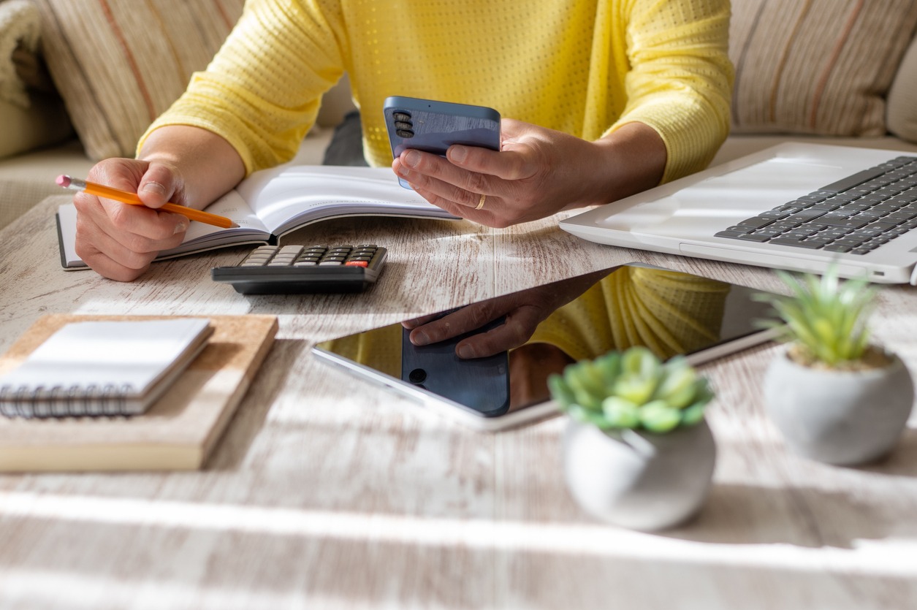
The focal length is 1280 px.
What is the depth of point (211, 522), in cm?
57.4
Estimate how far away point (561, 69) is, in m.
1.21
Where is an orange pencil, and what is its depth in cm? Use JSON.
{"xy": [137, 201], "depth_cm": 86.4}
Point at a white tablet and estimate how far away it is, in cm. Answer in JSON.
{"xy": [551, 340], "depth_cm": 69.2}
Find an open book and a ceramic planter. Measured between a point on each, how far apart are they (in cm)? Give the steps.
Open book: pixel (283, 207), depth ≈ 93.4 cm
Ceramic planter: pixel (638, 473), depth ≈ 54.5 cm
Gap in the image plane ≈ 25.0 cm
Depth gap = 93.4 - 54.5 = 38.9 cm
Straight-line distance = sqrt(gap in the image plane^2 + depth gap^2) = sqrt(25.0^2 + 38.9^2) = 46.2 cm
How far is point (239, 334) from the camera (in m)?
0.71
